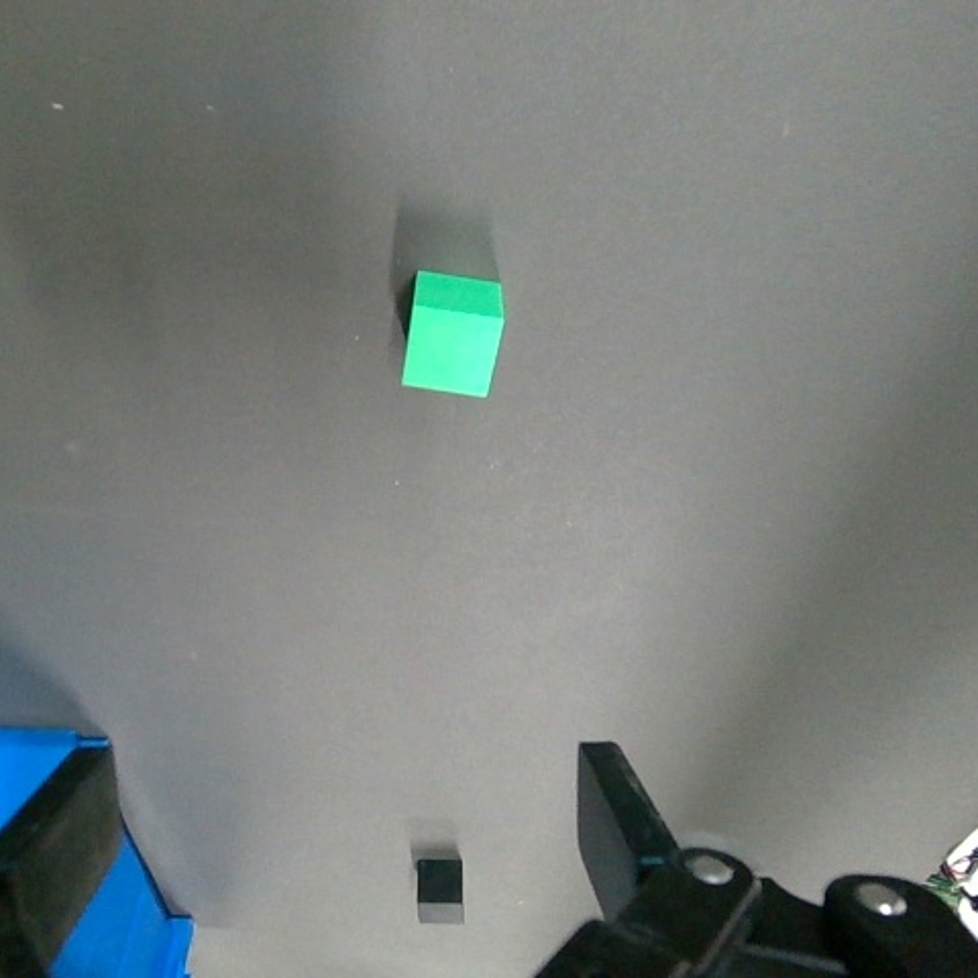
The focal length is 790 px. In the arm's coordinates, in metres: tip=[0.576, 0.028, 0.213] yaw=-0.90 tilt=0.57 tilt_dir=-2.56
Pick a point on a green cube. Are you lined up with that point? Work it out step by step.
Green cube: at (451, 335)
Where the gripper would land: (401, 329)
Error right in the picture ≈ 0.021 m
Error up in the picture ≈ 0.014 m
Picture right, in the arm's axes = (cos(yaw), sin(yaw)) = (cos(-0.90), sin(-0.90)) = (0.622, -0.783)
Picture up, in the arm's axes = (-sin(yaw), cos(yaw)) = (0.783, 0.622)
Move = error right × picture right + error up × picture up = 0.021 × (0.622, -0.783) + 0.014 × (0.783, 0.622) = (0.024, -0.008) m
Goal = tip + move = (0.576, 0.028) + (0.024, -0.008) = (0.600, 0.020) m
Distance to move = √(0.024² + (-0.008)²) = 0.025 m
Lined up (within 0.02 m)? 0.025 ≥ 0.02, so no
